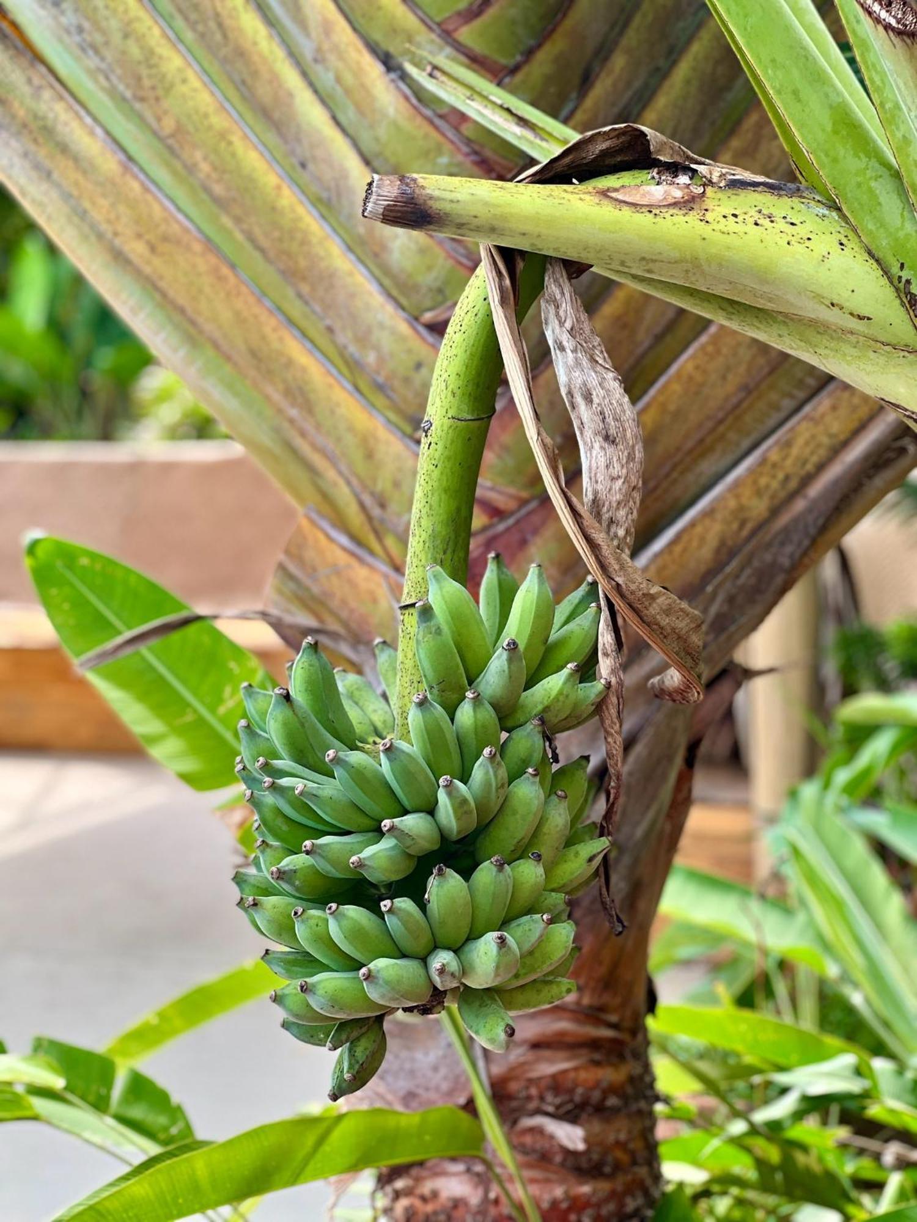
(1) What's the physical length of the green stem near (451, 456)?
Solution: approximately 0.4 m
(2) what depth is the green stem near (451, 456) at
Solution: approximately 1.6 m
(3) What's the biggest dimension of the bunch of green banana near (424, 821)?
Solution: approximately 0.5 m
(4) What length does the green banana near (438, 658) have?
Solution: approximately 0.1 m
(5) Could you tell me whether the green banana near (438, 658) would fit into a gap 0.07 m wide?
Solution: yes
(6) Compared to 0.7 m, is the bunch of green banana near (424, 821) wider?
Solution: no
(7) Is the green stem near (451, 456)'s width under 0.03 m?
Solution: no
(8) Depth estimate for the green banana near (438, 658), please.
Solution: approximately 1.5 m
